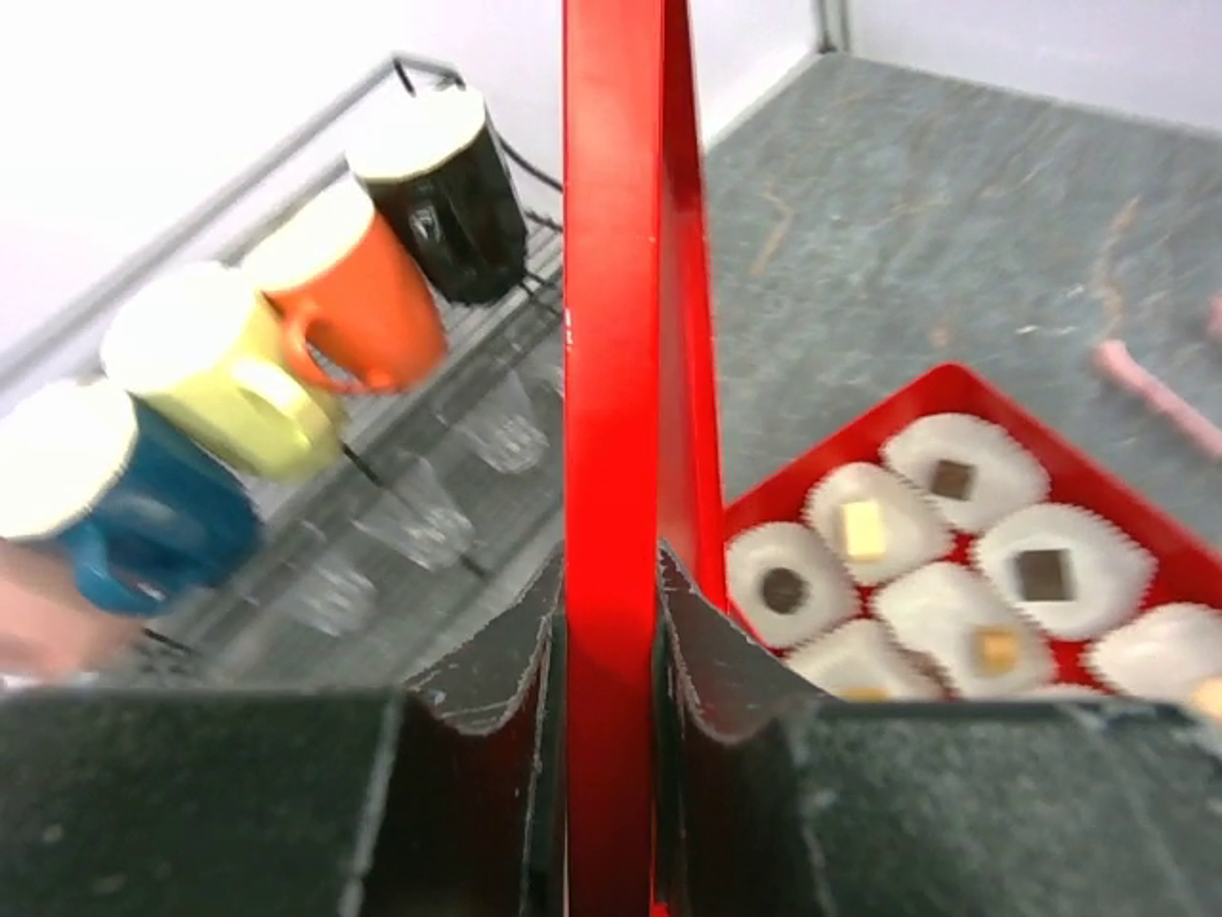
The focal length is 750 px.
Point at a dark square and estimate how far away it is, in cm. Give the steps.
Position in the image: (1041, 572)
Edge pixels: (1043, 551), (1043, 600)
Size in pixels = 600 - 551 = 49 px
Real size ≈ 2.8 cm
Distance from the camera = focal length · real size / size in pixels = 750 · 2.8 / 49 = 42.9 cm
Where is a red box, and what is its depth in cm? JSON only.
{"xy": [1190, 568], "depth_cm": 36.2}
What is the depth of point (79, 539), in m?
0.34
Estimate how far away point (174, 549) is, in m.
0.38
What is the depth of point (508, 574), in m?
0.54
